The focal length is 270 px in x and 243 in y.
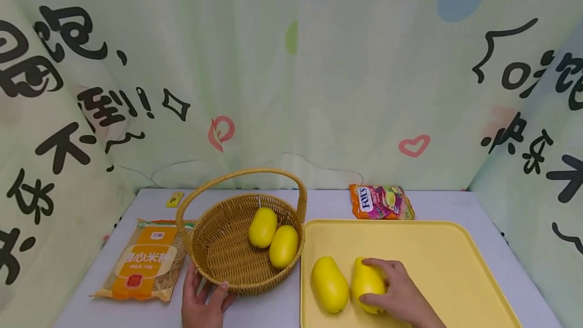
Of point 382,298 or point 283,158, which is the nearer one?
point 382,298

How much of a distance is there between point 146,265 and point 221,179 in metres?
0.318

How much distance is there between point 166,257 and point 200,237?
81mm

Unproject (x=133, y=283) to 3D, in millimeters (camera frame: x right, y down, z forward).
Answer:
(-321, 270, 568)

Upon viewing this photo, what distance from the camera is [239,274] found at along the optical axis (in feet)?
1.981

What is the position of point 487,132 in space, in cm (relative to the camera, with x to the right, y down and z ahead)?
(49.3, -8.8, 65.5)

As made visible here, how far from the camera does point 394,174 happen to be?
77.5cm

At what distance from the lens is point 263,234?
0.630 meters

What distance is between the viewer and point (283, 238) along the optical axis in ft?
2.047

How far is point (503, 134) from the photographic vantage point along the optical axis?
0.675 m

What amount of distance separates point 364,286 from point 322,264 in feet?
0.308

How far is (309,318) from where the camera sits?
21.14 inches

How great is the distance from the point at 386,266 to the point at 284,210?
273 mm

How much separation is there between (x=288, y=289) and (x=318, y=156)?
36.7cm

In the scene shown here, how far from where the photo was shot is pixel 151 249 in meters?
0.627

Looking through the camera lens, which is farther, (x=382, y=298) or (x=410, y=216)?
(x=410, y=216)

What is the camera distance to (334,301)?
533 mm

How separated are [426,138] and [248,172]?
48.4 centimetres

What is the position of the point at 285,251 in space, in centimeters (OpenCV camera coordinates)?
(-1.3, 21.3, 59.8)

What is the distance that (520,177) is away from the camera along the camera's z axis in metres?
0.637
